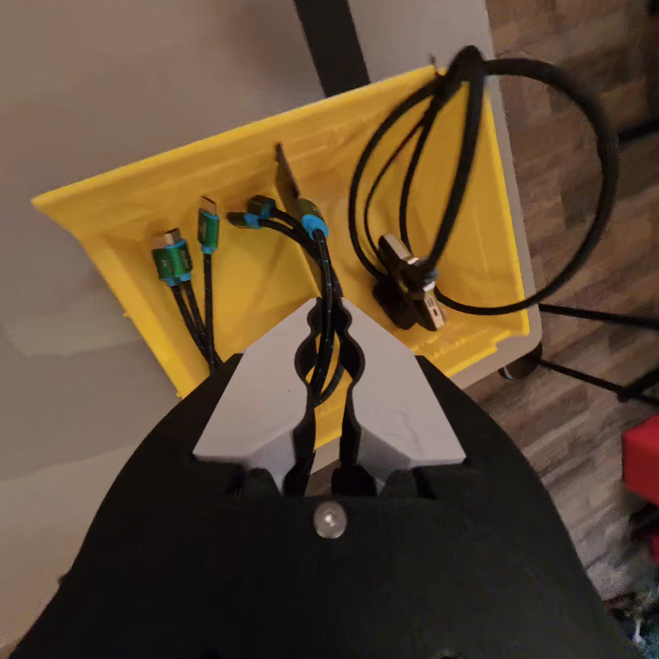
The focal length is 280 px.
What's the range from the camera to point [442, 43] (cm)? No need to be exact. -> 27 cm
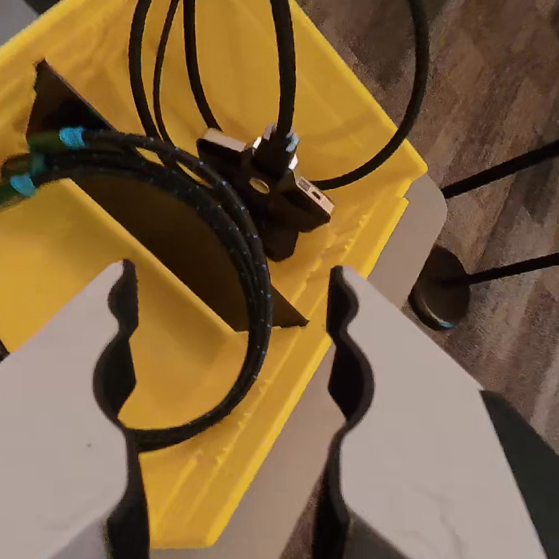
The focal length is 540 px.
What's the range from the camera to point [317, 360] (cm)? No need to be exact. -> 30 cm
